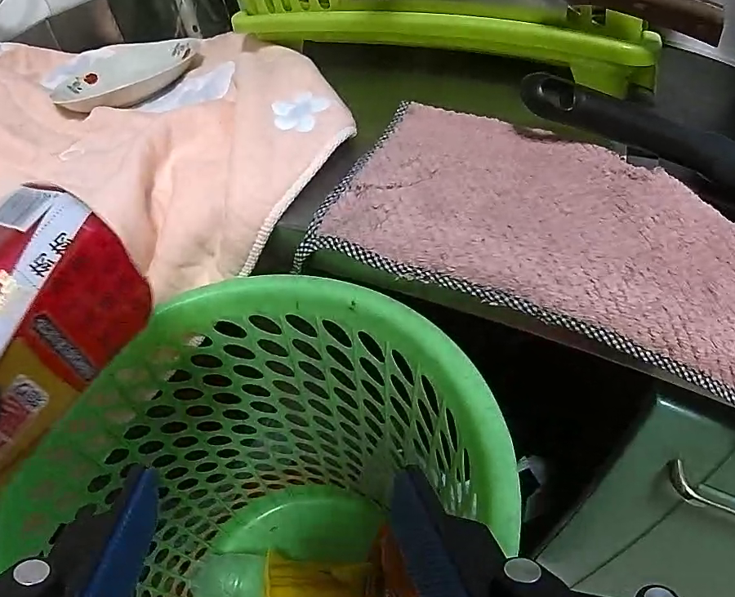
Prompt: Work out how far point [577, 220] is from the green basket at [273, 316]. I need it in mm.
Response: 184 mm

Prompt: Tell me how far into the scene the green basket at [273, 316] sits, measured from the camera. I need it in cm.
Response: 30.0 cm

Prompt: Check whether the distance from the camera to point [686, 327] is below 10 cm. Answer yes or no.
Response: No

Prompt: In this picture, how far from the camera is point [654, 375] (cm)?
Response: 21.2 cm

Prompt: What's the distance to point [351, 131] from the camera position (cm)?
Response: 30.9 cm

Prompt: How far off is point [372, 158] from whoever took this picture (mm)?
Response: 307 mm

